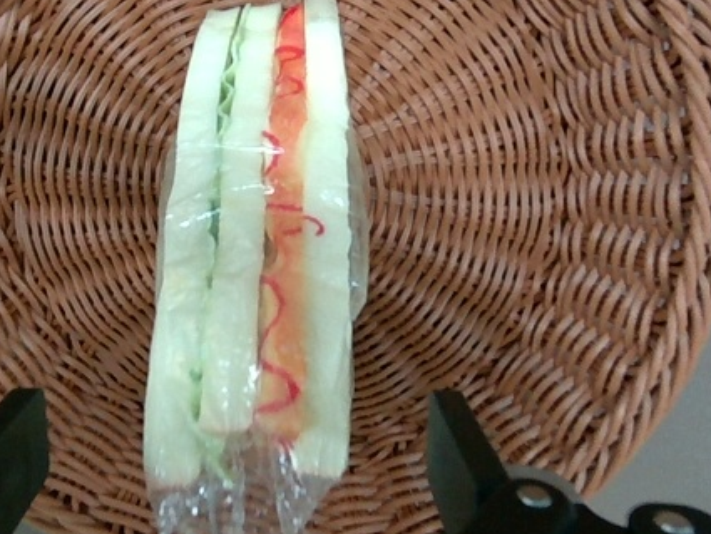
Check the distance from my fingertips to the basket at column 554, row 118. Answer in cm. about 15.3 cm
